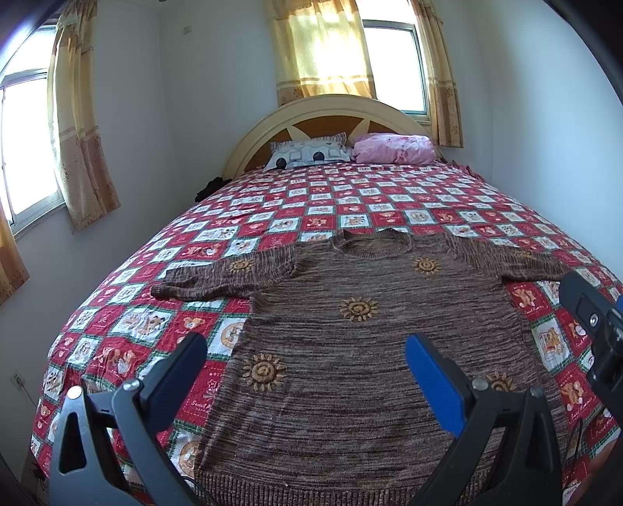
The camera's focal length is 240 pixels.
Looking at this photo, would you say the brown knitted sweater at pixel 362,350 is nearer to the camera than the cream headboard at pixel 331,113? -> yep
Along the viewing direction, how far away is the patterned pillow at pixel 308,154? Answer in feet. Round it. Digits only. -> 5
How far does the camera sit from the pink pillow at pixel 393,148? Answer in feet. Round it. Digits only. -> 4
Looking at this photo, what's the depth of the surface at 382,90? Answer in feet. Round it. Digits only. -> 5
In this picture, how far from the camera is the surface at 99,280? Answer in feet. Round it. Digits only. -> 3
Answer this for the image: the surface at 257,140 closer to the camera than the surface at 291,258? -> nope
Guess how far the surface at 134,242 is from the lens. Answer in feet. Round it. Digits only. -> 4
